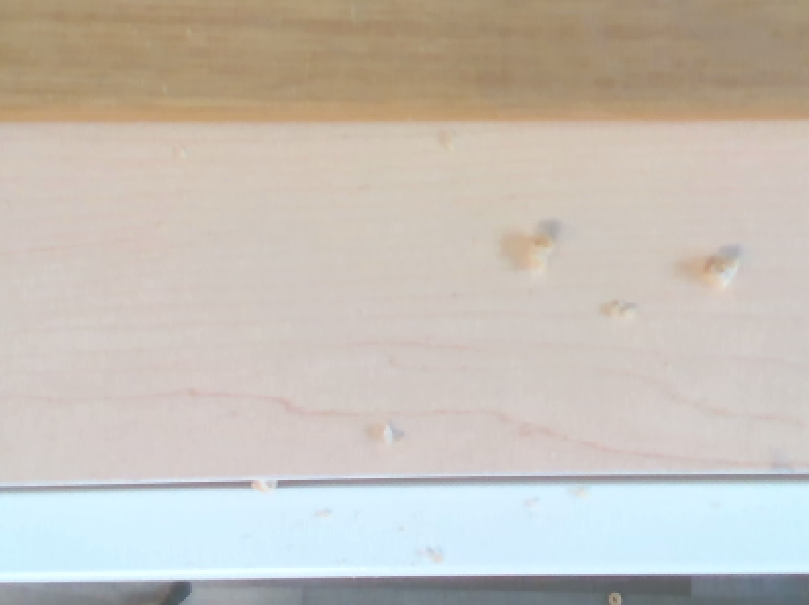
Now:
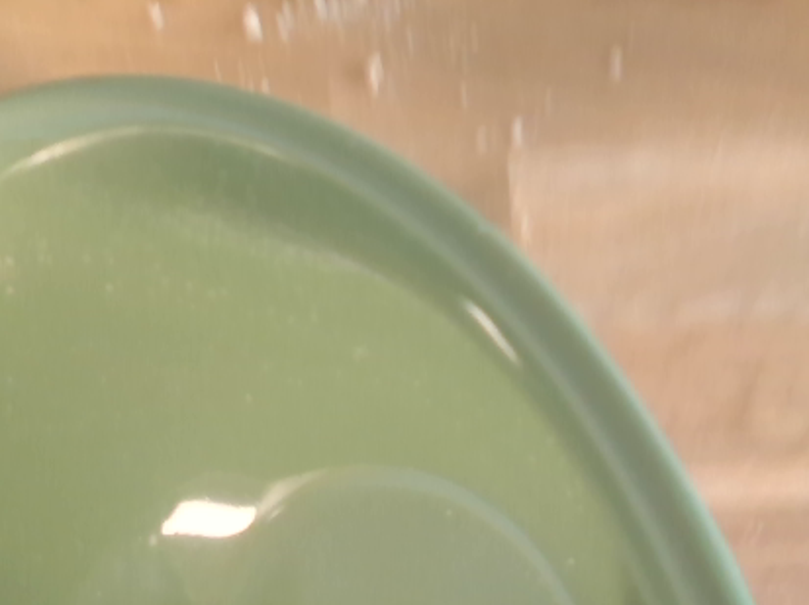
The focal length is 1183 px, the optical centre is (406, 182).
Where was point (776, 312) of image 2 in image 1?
out of view
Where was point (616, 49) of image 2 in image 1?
out of view
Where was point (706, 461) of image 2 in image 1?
out of view
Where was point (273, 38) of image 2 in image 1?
out of view
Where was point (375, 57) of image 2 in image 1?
out of view
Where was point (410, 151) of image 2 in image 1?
out of view
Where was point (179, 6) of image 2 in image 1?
out of view
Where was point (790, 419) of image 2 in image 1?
out of view
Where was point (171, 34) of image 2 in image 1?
out of view
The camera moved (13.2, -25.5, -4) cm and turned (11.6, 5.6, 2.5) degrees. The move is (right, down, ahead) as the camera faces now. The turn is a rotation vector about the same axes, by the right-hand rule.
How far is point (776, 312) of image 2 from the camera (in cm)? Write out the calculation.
Same point in image 1: out of view, so can't triangulate
Depth: about 31.6 cm
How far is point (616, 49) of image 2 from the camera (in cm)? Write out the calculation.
Same point in image 1: out of view, so can't triangulate
Depth: about 33.5 cm
